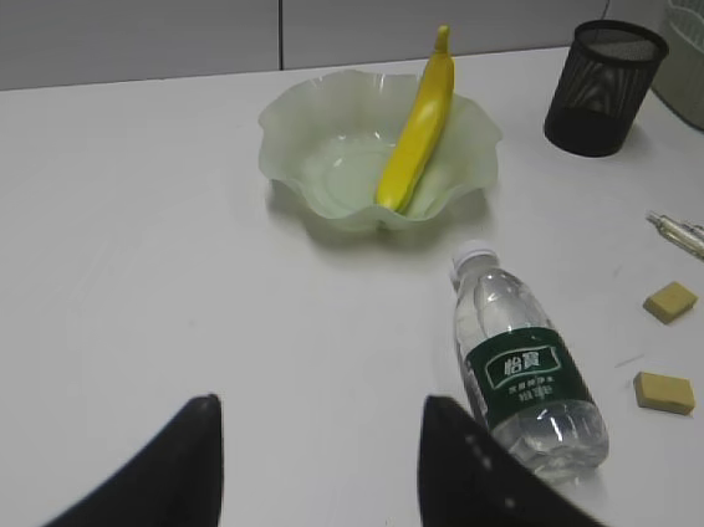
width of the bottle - 65mm.
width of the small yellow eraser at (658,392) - 22mm.
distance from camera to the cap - 456mm.
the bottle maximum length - 171mm.
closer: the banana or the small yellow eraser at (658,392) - The small yellow eraser.
